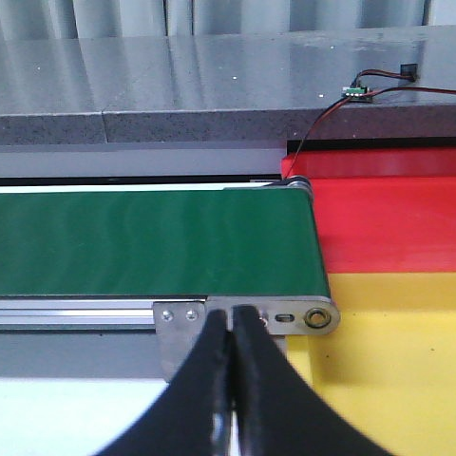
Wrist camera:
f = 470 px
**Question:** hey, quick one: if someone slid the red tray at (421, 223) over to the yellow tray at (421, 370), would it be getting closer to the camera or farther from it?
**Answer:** closer

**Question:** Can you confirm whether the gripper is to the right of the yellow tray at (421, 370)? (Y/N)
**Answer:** N

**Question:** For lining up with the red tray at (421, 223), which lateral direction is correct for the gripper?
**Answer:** right

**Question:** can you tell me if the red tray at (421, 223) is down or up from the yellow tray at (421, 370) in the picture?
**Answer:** up

